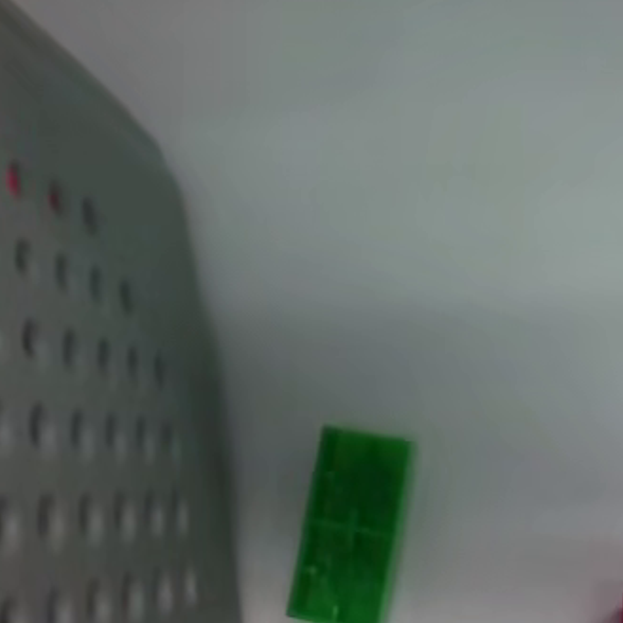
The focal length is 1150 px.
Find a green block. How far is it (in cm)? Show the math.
Position in the image: (353, 527)
Opposite edges: (304, 521), (399, 539)
Apparent span = sqrt((399 - 304)^2 + (539 - 521)^2) = 97 px
Real span: about 1.6 cm
Depth = focal length * real span / apparent span = 1150 * 1.6 / 97 = 19.0 cm
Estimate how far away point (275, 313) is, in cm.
21.3
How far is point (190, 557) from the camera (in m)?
0.172
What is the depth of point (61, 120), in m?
0.159
